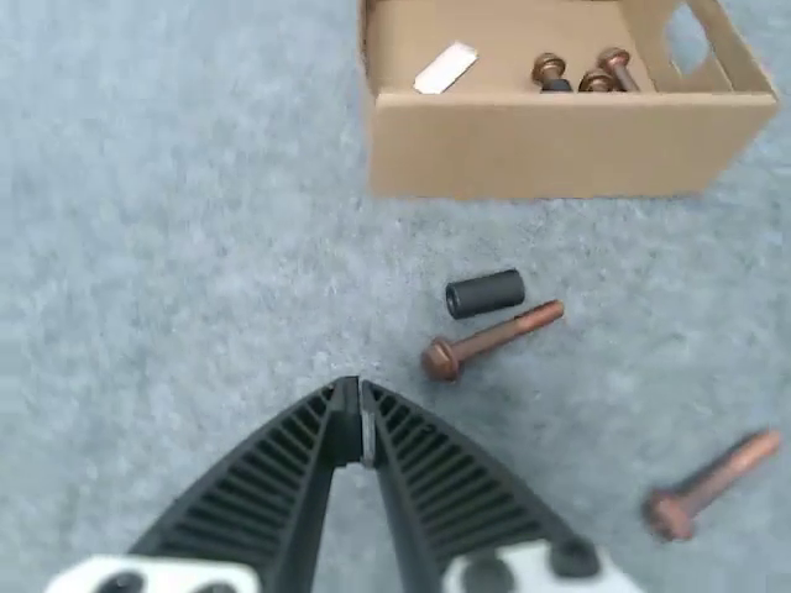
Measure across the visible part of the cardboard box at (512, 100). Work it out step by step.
Actual size ≈ 18.7 cm
Edges: (368, 100), (776, 100)
Size in pixels = 776 − 368 = 408 px
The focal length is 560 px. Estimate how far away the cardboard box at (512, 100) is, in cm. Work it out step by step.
Distance = focal length × actual size / size in pixels = 560 × 18.7 / 408 = 25.7 cm
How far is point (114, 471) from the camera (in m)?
0.224
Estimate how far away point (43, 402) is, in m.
0.235
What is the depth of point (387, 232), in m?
0.290
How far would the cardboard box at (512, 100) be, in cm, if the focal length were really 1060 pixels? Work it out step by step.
Distance = focal length × actual size / size in pixels = 1060 × 18.7 / 408 = 48.6 cm
